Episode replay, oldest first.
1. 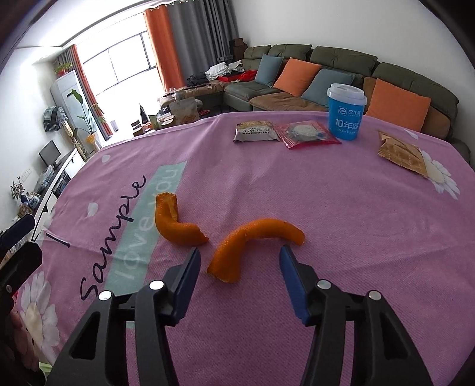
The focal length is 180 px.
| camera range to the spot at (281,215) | 15.1 centimetres |
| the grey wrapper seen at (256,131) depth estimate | 23.7 centimetres |
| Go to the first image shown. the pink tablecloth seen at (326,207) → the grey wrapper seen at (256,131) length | 14.7 centimetres |
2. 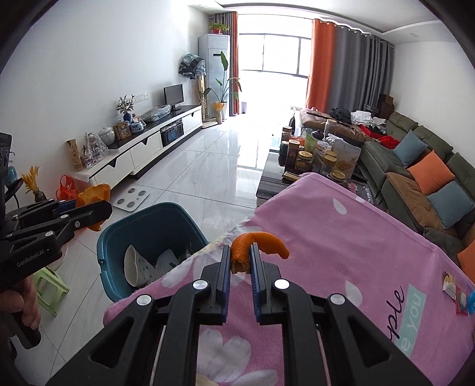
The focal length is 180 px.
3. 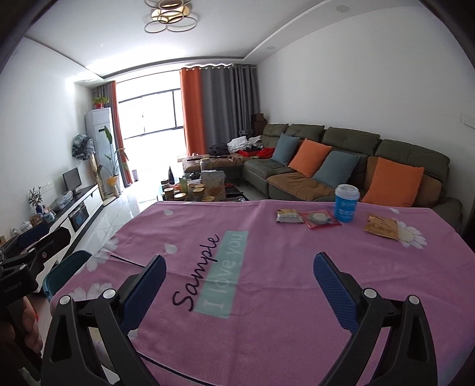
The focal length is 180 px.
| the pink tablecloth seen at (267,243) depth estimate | 32.8 centimetres |
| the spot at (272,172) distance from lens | 192.5 centimetres |
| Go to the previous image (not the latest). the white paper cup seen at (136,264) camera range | 34.2 centimetres |
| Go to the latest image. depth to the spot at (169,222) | 41.8 centimetres |
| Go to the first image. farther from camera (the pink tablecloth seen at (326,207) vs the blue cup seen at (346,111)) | The blue cup |
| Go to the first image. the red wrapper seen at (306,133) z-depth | 22.8 centimetres |
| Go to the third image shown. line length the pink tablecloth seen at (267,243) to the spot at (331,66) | 238.8 centimetres |
